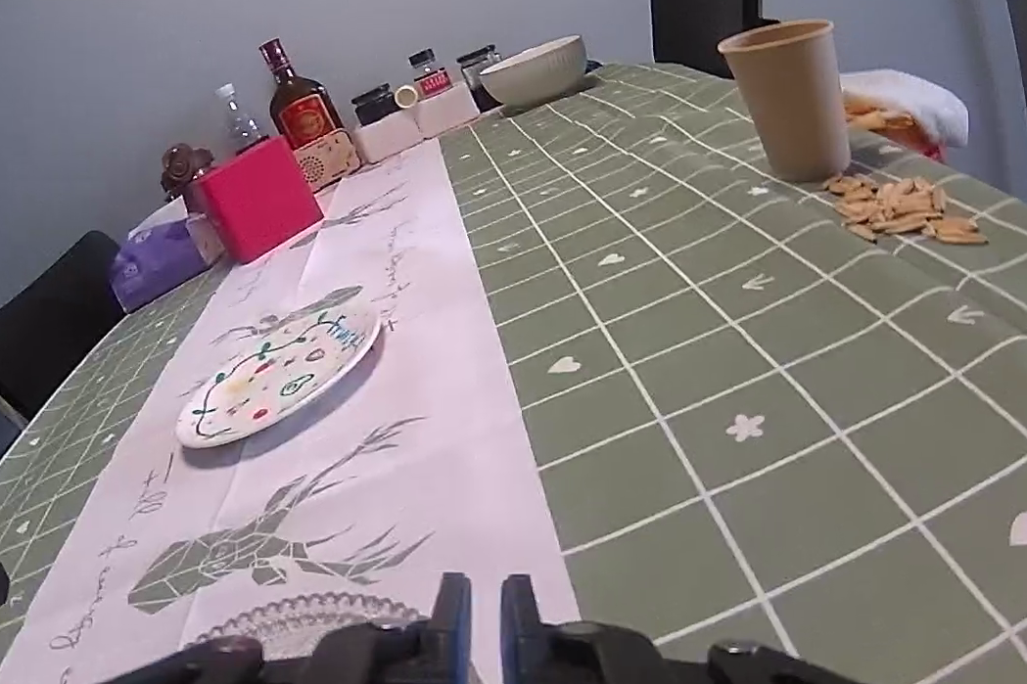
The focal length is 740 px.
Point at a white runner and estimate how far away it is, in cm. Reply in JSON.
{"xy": [315, 524], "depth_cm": 30.1}
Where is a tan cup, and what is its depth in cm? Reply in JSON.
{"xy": [783, 65], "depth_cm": 35.6}
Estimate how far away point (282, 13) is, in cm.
103.6
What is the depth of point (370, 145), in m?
1.066
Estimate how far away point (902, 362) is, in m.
0.233
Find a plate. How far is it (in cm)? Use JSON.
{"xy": [289, 365], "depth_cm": 46.1}
